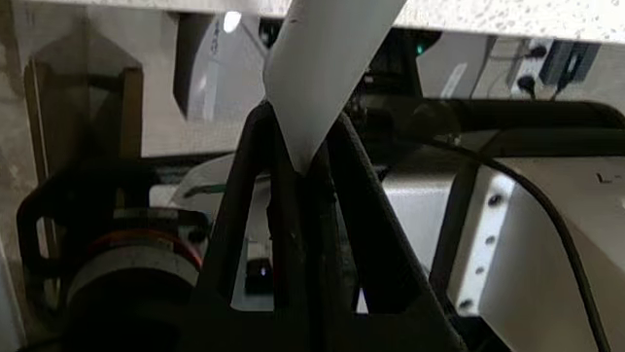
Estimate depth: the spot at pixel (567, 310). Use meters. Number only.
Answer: 0.414
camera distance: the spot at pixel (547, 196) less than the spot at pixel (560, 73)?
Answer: Yep
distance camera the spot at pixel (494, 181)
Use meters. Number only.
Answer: 0.451
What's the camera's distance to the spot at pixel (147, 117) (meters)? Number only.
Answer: 1.458
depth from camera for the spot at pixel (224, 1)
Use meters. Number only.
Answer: 0.273
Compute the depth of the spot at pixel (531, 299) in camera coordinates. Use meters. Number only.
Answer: 0.448
